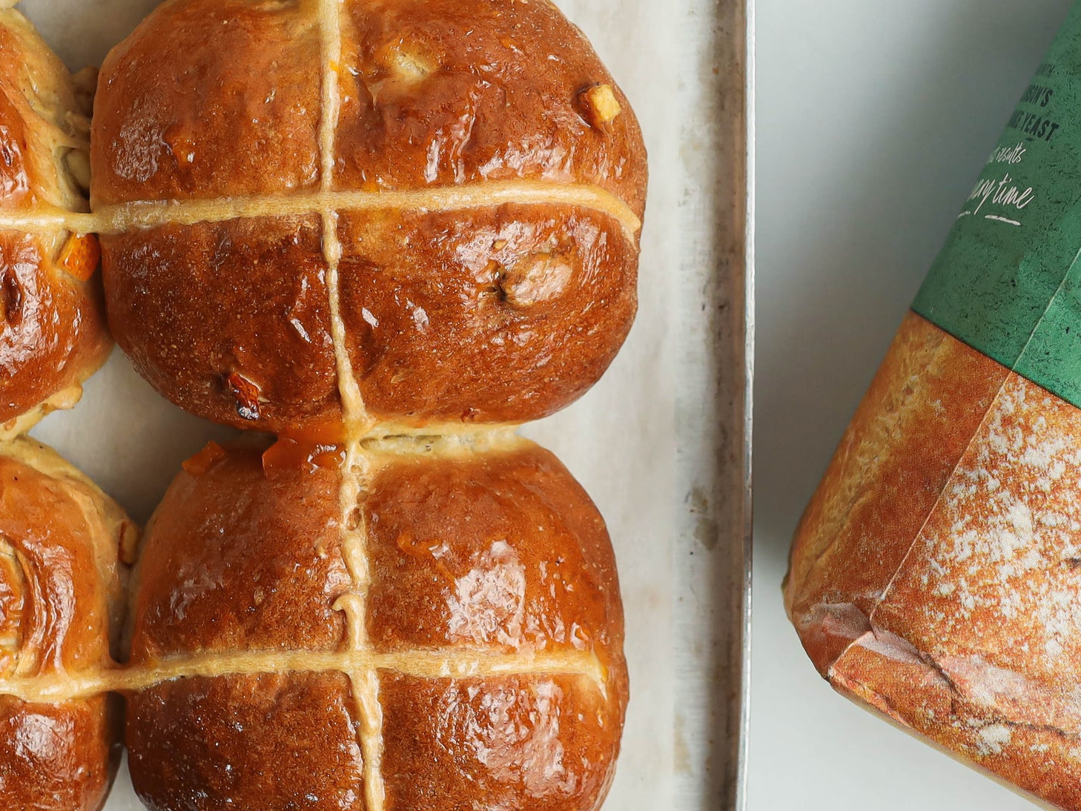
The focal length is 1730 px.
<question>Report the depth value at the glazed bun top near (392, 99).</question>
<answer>Looks like 0.270 metres.</answer>
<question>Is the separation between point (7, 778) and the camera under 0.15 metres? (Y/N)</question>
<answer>N</answer>
